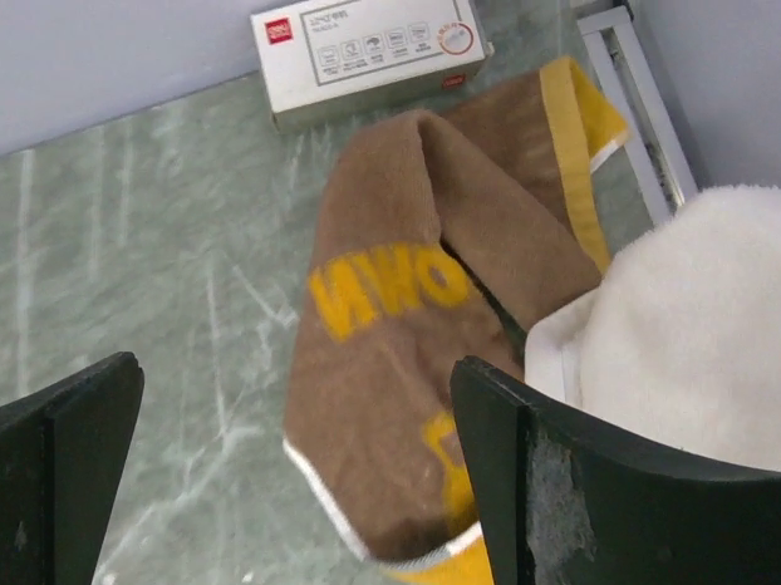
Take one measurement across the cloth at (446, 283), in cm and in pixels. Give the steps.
Actual size ~ 26.4 cm
Edge pixels: (355, 552), (517, 78)
Apparent size = sqrt((517 - 355)**2 + (552 - 78)**2) = 501 px
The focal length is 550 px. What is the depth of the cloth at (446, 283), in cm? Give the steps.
Distance from the camera = focal length * actual size / apparent size = 550 * 26.4 / 501 = 29.0 cm
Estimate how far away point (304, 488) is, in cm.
29.1
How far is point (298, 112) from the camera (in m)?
0.285
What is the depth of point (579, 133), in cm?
28.2
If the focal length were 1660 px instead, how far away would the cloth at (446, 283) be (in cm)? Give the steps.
Distance from the camera = focal length * actual size / apparent size = 1660 * 26.4 / 501 = 87.5 cm
